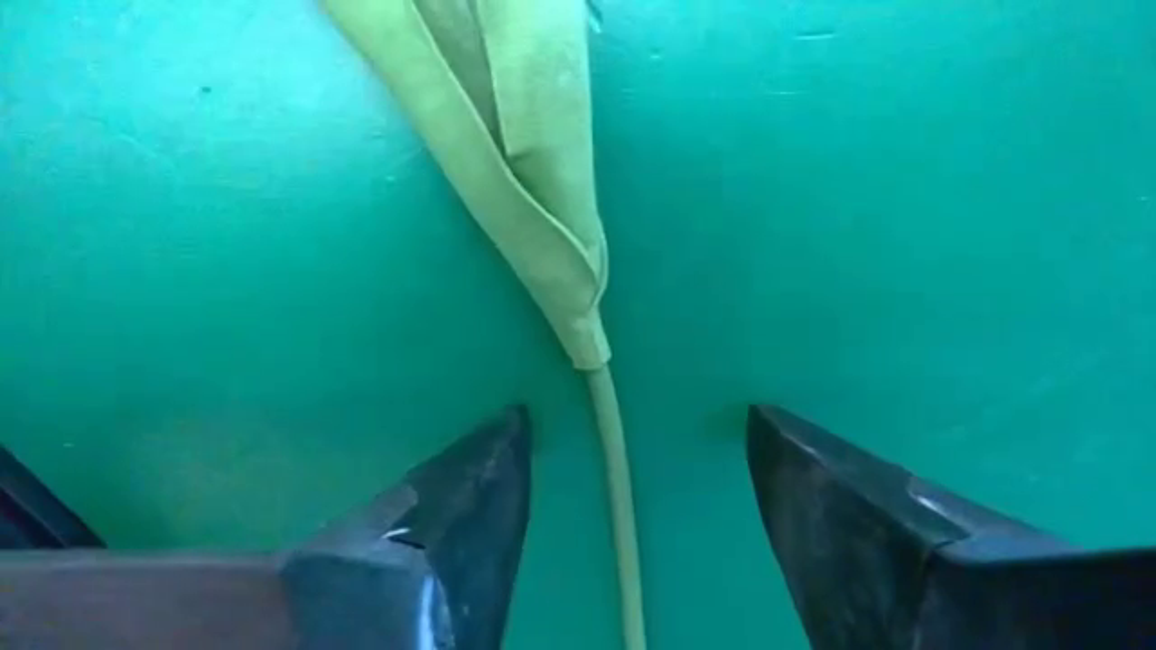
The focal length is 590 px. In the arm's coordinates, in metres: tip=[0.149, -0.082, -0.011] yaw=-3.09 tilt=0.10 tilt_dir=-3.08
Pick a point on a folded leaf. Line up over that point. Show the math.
Folded leaf: at (524, 163)
Going straight down, the gripper lands at: (638, 432)
Error right in the image ≈ -0.019 m
Error up in the image ≈ 0.050 m
Image right, in the arm's axes = (cos(yaw), sin(yaw)) = (cos(-3.09), sin(-3.09)) = (-0.999, -0.052)
Image up, in the arm's axes = (-sin(yaw), cos(yaw)) = (0.052, -0.999)
Move = error right * image right + error up * image up = -0.019 * (-0.999, -0.052) + 0.050 * (0.052, -0.999) = (0.022, -0.049) m
Target = tip + move = (0.149, -0.082) + (0.022, -0.049) = (0.171, -0.131) m
Distance to move = sqrt(0.022^2 + (-0.049)^2) = 0.054 m
Already lined up (within 0.02 m)? 0.054 >= 0.02, so no
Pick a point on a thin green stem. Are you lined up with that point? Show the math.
Thin green stem: at (615, 497)
Going straight down, the gripper lands at: (638, 432)
Error right in the image ≈ -0.005 m
Error up in the image ≈ -0.011 m
Image right, in the arm's axes = (cos(yaw), sin(yaw)) = (cos(-3.09), sin(-3.09)) = (-0.999, -0.052)
Image up, in the arm's axes = (-sin(yaw), cos(yaw)) = (0.052, -0.999)
Move = error right * image right + error up * image up = -0.005 * (-0.999, -0.052) + (-0.011) * (0.052, -0.999) = (0.004, 0.011) m
Target = tip + move = (0.149, -0.082) + (0.004, 0.011) = (0.153, -0.071) m
Distance to move = sqrt(0.004^2 + 0.011^2) = 0.012 m
Lined up (within 0.02 m)? 0.012 < 0.02, so yes
